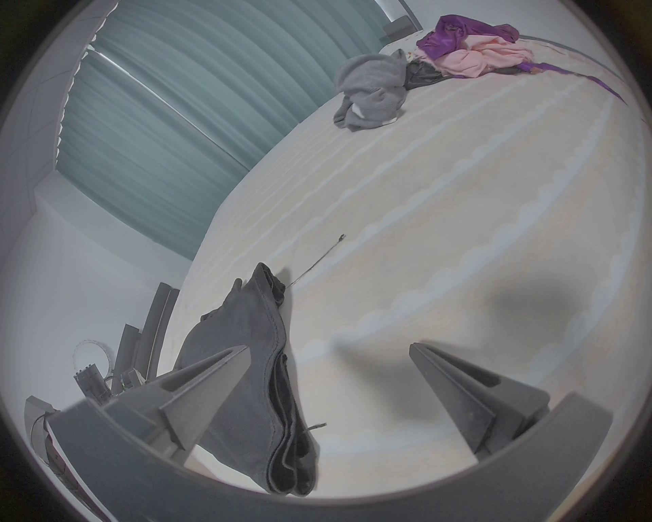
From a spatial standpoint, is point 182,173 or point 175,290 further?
point 175,290

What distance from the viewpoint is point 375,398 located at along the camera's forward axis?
9.2 cm

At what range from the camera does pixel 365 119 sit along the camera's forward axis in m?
0.259

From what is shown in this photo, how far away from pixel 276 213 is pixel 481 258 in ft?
1.062

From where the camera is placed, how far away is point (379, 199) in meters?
0.174

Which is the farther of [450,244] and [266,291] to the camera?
[266,291]

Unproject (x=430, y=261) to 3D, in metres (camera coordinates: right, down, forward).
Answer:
(0.074, 0.000, 0.113)

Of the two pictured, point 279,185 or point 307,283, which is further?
point 279,185

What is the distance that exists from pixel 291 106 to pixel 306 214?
4.552ft

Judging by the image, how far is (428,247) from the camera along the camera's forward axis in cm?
11.9

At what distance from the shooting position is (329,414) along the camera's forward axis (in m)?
0.102

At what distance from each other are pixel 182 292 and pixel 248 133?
1262 mm

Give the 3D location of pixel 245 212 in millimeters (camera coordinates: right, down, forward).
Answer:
(-250, -150, 510)

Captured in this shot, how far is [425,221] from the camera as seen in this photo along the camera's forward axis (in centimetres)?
13.0

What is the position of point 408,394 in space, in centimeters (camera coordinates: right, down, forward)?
(4.8, 7.8, 8.2)

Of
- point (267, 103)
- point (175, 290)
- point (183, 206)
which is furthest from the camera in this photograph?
point (175, 290)

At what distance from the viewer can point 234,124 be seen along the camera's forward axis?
42.37 inches

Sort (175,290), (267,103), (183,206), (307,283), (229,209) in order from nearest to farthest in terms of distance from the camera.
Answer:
(307,283), (229,209), (267,103), (183,206), (175,290)

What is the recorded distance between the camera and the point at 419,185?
0.491ft

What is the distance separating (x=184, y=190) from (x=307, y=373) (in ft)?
6.609

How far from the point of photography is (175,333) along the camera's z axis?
0.488 m

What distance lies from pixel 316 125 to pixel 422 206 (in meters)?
0.663

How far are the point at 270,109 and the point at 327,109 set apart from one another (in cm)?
74.5
